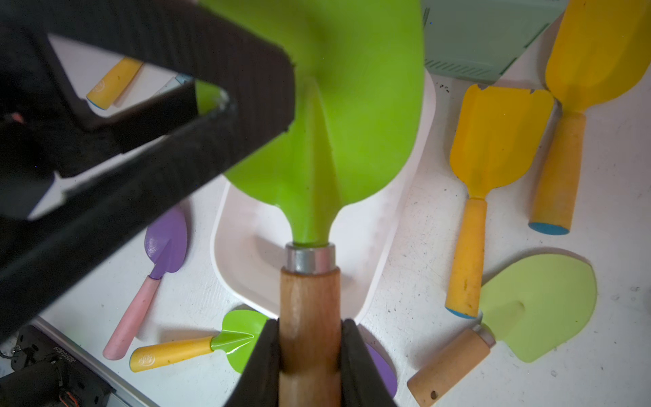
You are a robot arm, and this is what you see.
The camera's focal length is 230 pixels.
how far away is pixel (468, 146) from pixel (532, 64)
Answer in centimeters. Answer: 9.7 centimeters
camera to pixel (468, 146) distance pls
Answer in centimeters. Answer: 23.1 centimeters
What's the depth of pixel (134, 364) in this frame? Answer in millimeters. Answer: 274 millimeters
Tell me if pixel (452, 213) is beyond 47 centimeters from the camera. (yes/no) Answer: No
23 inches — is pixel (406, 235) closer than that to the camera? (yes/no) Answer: Yes
